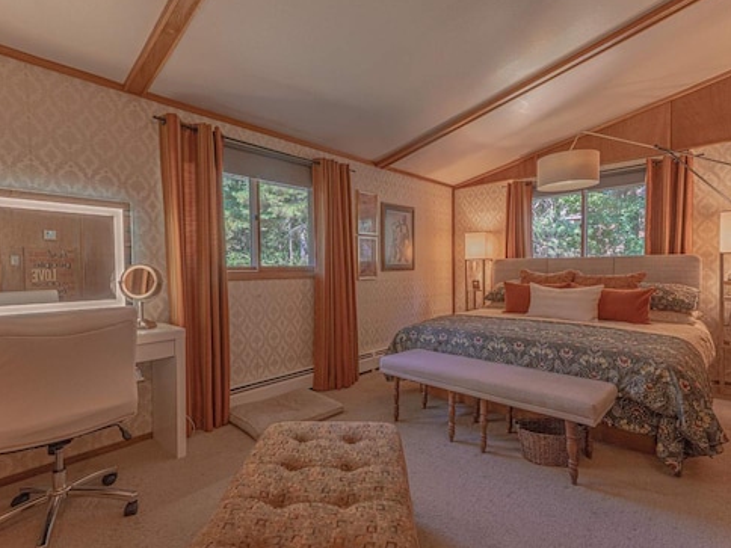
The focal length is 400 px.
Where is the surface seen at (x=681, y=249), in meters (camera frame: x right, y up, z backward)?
(2.99, 0.23, -3.82)

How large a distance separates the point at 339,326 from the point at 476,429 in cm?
153

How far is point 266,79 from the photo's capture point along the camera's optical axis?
2.65 meters

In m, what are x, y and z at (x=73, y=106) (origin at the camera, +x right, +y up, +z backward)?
(-1.73, 0.99, -2.35)

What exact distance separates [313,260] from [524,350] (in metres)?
2.01

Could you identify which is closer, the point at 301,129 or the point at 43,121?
the point at 43,121

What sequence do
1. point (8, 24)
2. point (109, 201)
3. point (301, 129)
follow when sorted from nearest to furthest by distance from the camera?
point (8, 24), point (109, 201), point (301, 129)

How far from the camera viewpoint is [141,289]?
2.50m

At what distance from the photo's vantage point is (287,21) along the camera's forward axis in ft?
7.20

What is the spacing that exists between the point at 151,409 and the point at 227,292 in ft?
3.05

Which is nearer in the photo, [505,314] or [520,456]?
[520,456]

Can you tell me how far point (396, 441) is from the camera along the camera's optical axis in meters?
1.65

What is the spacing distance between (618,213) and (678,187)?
23.3 inches

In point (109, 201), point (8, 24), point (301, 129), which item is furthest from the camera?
point (301, 129)

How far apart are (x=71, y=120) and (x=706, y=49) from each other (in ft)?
14.8

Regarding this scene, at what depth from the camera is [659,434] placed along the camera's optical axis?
2.21m

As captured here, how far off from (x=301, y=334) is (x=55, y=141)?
2264 mm

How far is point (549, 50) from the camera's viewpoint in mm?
2857

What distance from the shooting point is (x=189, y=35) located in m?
2.17

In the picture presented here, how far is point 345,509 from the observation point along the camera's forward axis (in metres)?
1.20

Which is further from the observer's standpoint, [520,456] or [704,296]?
[704,296]

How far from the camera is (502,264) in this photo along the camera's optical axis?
479cm

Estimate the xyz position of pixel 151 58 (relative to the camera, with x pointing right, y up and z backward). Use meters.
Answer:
(-1.23, 1.24, -2.29)
